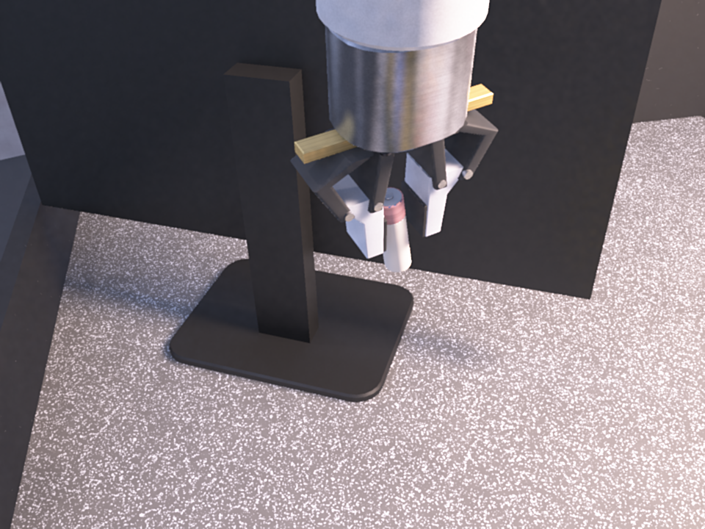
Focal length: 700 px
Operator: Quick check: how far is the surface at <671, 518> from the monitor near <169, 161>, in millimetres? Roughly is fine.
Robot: 517 mm
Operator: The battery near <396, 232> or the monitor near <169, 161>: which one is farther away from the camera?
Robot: the monitor
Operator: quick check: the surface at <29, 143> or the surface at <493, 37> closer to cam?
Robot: the surface at <493, 37>
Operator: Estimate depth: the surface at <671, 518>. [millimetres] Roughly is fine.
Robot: 539 mm
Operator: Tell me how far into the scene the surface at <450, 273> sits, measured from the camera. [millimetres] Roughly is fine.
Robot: 619 mm
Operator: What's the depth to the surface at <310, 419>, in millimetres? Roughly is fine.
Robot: 625 mm
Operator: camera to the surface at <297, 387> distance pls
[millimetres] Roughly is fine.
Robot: 649 mm
